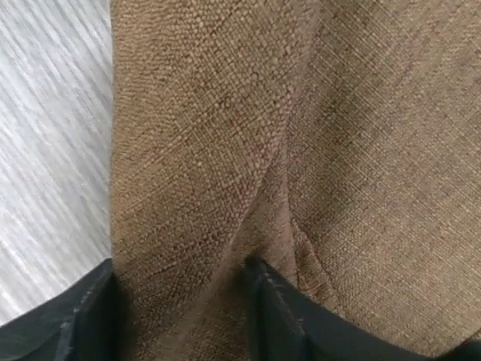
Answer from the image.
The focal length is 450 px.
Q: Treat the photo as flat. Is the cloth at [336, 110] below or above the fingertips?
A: above
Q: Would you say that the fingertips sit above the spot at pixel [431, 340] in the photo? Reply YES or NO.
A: YES
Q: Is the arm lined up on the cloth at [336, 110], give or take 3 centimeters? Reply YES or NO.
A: NO
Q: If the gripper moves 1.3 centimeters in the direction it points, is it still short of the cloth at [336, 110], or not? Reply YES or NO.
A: YES
